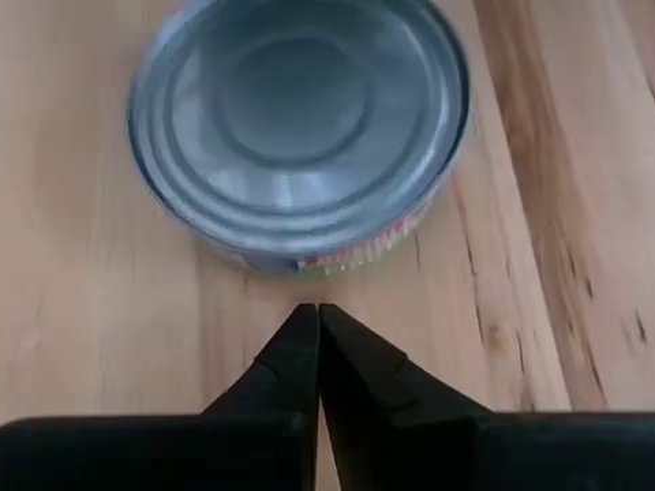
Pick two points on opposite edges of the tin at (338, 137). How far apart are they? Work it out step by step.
Actual span: about 8.0 cm
Endpoints: (128, 137), (463, 137)
Apparent span = 463 - 128 = 335 px
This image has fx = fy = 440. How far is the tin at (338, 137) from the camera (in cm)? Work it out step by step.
Distance = focal length * actual span / apparent span = 440 * 8.0 / 335 = 10.5 cm
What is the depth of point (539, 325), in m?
0.116
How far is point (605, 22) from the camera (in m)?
0.141
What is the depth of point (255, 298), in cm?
12.8
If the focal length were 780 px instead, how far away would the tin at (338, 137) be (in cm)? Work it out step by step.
Distance = focal length * actual span / apparent span = 780 * 8.0 / 335 = 18.6 cm
